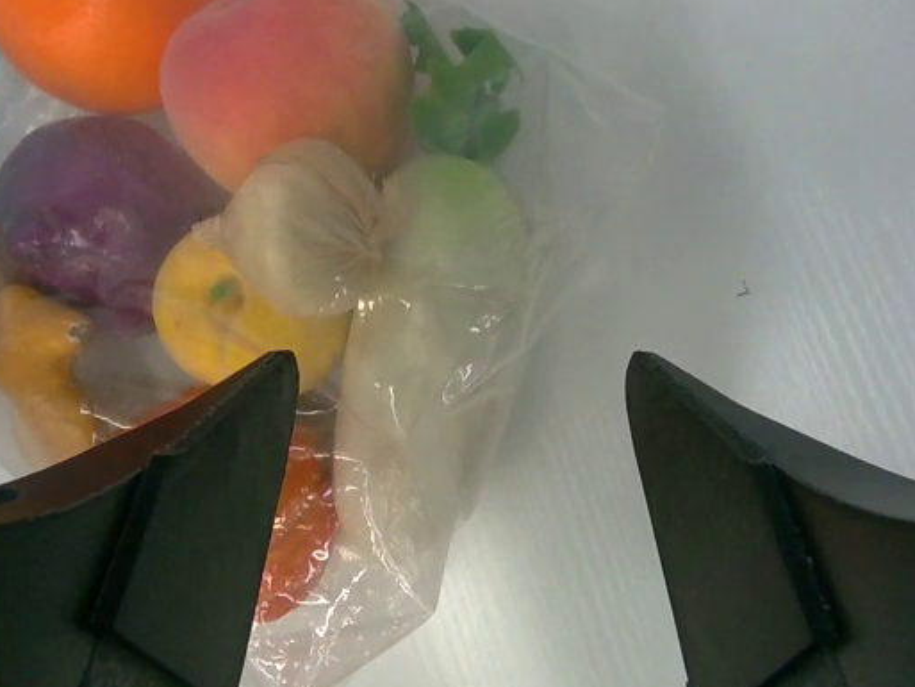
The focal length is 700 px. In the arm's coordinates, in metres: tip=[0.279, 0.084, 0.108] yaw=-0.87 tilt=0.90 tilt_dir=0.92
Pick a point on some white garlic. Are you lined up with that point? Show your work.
White garlic: at (309, 225)
Going straight down, the gripper lands at: (537, 334)
Gap right in the picture ≈ -0.045 m
Gap up in the picture ≈ 0.033 m
Picture right, in the arm's axes = (cos(yaw), sin(yaw)) = (cos(-0.87), sin(-0.87)) = (0.645, -0.764)
Picture up, in the arm's axes = (-sin(yaw), cos(yaw)) = (0.764, 0.645)
Move = gap right × picture right + gap up × picture up = -0.045 × (0.645, -0.764) + 0.033 × (0.764, 0.645) = (-0.004, 0.056) m
New position = tip + move = (0.279, 0.084) + (-0.004, 0.056) = (0.275, 0.140) m
Distance to move = √((-0.004)² + 0.056²) = 0.056 m
Lined up (within 0.02 m)? 0.056 ≥ 0.02, so no
